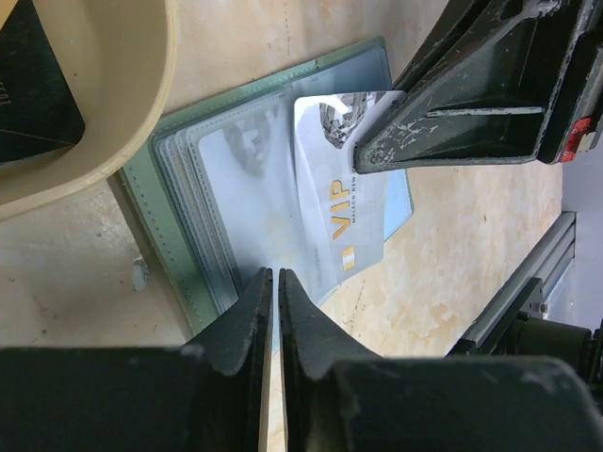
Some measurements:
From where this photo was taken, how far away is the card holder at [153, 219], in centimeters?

13 cm.

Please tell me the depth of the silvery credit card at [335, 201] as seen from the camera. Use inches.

7 in.

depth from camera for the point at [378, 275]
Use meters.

0.24 m.

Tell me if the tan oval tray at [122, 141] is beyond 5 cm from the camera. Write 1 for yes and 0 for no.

1

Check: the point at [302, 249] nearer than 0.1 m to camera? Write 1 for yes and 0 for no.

0

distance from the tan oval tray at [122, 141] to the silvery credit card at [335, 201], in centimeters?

11 cm.

